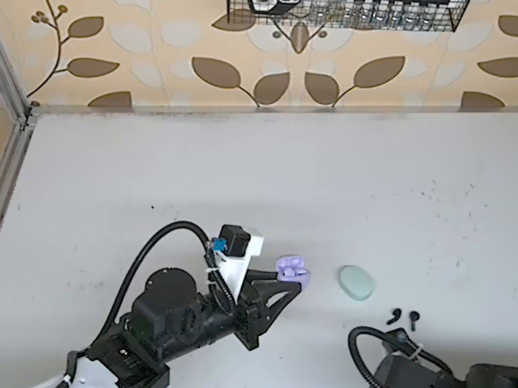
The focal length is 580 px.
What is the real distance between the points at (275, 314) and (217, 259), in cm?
11.9
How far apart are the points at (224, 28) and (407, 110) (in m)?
0.426
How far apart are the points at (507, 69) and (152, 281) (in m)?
0.885
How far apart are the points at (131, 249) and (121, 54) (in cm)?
54.0
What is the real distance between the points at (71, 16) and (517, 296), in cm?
93.5
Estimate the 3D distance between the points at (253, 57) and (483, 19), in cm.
44.1
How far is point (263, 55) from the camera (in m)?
1.158
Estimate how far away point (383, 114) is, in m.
1.216
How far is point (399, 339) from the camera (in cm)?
75.5
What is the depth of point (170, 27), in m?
1.103
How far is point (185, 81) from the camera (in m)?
1.201
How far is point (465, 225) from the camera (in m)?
1.056
